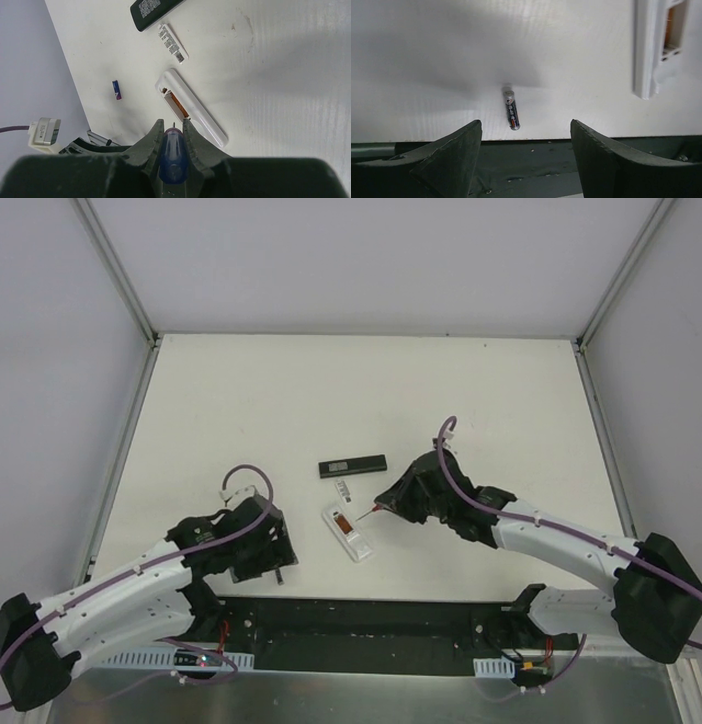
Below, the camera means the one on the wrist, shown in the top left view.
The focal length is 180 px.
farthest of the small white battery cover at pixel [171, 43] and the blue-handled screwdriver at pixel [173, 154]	small white battery cover
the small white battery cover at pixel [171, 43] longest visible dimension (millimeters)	58
